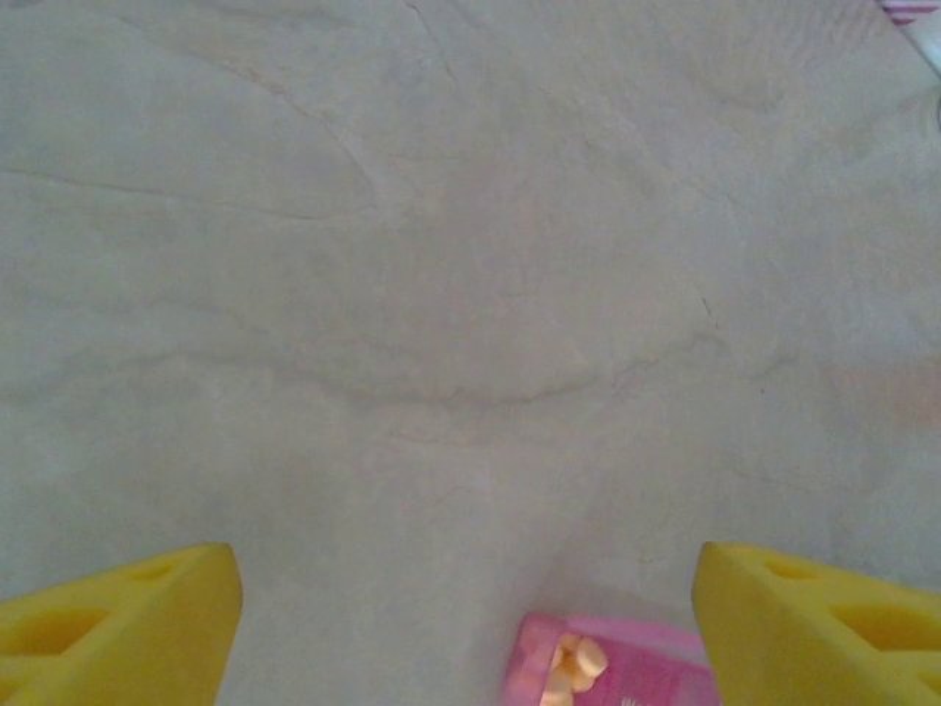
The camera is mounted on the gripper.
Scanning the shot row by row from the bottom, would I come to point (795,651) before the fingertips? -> Yes.
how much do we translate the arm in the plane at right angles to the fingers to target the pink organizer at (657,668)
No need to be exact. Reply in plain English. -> It needs 69 mm right and 117 mm down.
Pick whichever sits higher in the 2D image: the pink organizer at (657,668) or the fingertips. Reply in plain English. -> In the 2D image, the fingertips appear higher than the pink organizer at (657,668).
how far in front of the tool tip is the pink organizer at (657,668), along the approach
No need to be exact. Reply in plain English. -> Something like 66 mm.
